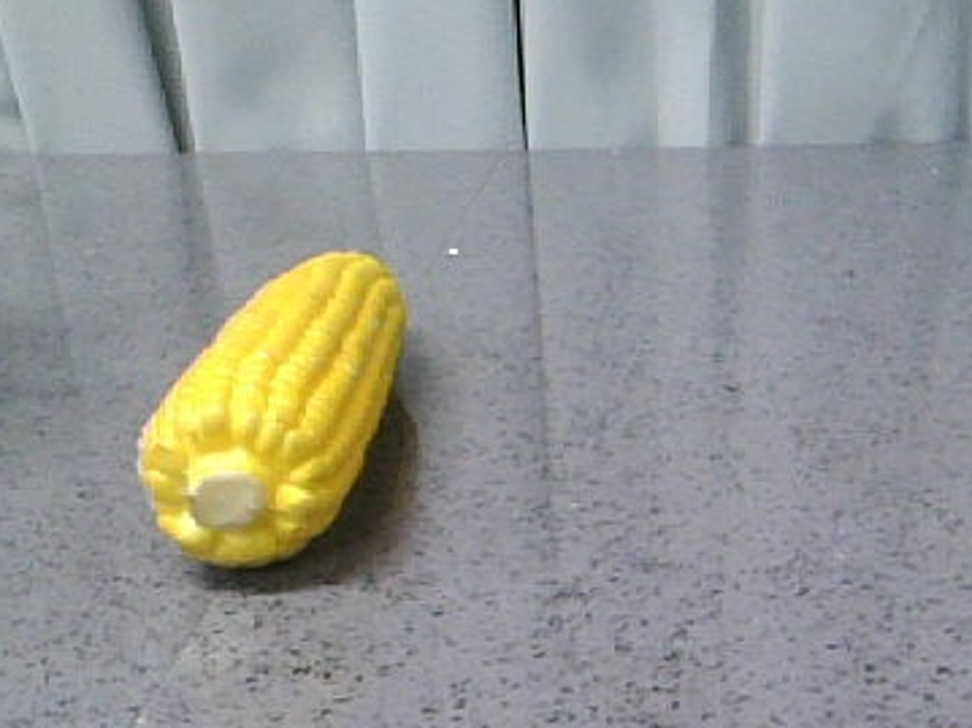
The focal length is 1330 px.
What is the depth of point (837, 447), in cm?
37.9
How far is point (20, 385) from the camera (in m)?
0.44
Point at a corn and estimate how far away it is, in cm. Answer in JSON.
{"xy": [255, 442], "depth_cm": 30.2}
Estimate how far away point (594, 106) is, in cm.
73.8
